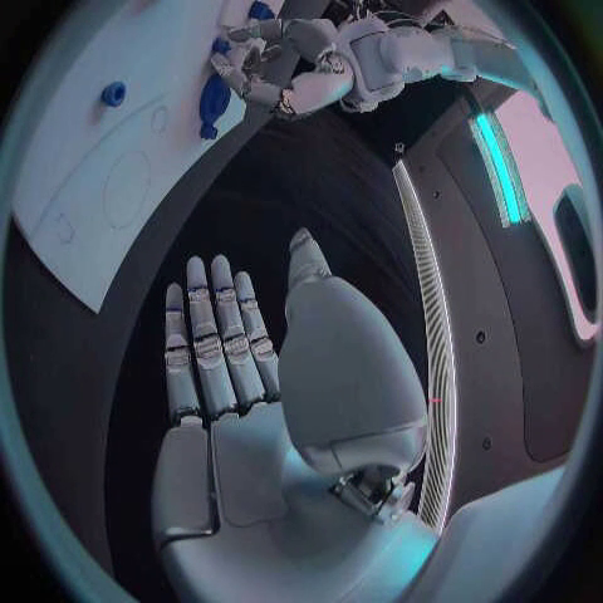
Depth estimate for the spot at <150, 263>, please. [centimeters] 19.9 cm
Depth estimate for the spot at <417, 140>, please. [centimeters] 172.4 cm
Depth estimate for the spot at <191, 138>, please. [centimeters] 16.2 cm
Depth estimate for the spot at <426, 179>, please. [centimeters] 152.1 cm
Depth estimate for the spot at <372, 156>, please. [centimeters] 179.9 cm
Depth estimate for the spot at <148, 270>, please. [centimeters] 20.0 cm
